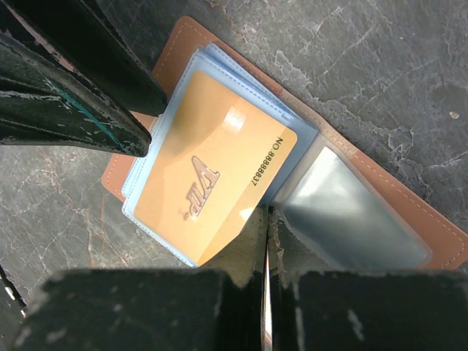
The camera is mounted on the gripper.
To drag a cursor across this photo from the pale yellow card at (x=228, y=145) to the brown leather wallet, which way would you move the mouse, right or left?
Right.
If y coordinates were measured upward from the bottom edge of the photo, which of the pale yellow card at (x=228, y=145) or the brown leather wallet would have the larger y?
The pale yellow card.
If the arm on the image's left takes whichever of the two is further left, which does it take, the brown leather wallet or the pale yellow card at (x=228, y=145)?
The pale yellow card.
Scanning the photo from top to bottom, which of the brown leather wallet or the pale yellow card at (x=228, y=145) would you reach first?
The pale yellow card.
